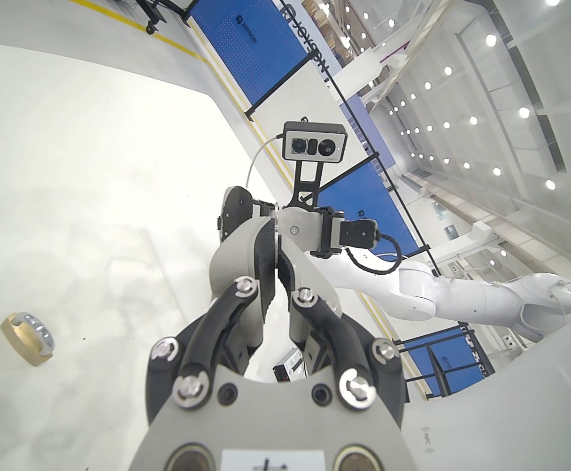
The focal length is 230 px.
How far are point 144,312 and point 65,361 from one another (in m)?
0.089

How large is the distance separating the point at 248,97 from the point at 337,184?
5.521 feet

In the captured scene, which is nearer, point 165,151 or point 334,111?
point 165,151

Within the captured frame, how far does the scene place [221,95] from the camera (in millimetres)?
2706

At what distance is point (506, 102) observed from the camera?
4.261 meters

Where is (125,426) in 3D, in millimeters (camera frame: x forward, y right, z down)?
(198, -158, 189)

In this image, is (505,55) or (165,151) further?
(505,55)

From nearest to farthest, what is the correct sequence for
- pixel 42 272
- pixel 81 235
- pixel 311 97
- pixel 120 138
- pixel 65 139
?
pixel 42 272, pixel 81 235, pixel 65 139, pixel 120 138, pixel 311 97

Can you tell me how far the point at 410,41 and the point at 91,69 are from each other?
700.1 cm

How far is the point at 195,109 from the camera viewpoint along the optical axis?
0.578 m

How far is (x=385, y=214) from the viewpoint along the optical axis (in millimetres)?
3137

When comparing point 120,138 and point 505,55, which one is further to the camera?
point 505,55

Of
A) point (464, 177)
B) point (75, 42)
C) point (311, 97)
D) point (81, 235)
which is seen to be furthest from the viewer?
point (464, 177)

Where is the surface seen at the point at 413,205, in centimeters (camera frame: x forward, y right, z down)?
(642.4, 364.9, -85.2)

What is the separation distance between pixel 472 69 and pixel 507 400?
6.775 metres

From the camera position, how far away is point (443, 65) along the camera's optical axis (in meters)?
5.175

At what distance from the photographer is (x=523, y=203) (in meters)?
4.908

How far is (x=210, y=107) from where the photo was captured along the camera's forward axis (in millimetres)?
654

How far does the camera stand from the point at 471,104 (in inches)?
196.69

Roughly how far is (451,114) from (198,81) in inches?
247.65

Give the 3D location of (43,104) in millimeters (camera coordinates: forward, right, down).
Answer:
(255, -311, -169)

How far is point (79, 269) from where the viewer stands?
22.4 centimetres

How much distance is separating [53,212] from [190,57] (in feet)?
10.242
